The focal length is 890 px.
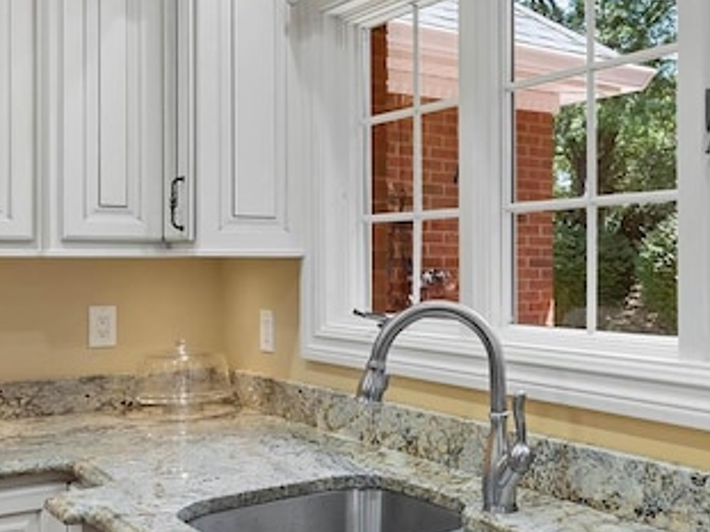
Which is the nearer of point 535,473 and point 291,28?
point 535,473

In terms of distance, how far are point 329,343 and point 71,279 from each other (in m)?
0.86

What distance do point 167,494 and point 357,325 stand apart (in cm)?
80

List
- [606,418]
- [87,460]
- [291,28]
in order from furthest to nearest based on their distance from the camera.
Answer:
[291,28], [87,460], [606,418]

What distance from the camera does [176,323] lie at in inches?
116

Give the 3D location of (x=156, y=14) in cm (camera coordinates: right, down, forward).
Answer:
(-52, -67, 249)

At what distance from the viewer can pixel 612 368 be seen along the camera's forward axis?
156 cm

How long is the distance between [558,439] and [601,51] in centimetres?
78

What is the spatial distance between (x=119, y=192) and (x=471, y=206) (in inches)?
38.8

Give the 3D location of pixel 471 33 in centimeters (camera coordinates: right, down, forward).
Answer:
(27, -52, 200)

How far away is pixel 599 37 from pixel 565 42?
121 millimetres

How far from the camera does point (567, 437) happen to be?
5.44 ft

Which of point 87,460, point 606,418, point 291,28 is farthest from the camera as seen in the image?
point 291,28

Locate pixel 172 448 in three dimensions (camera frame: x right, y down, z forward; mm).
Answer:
(-434, 442, 2213)

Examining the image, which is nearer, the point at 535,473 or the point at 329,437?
the point at 535,473

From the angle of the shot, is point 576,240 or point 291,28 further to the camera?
point 291,28

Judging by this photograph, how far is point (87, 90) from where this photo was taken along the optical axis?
7.85ft

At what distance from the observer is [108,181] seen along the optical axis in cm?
243

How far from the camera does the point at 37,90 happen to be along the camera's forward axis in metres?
2.37

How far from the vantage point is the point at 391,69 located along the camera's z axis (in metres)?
2.43

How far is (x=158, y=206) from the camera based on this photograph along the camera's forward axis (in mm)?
2500

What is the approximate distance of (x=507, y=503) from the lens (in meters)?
1.53

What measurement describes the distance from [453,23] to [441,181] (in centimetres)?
40
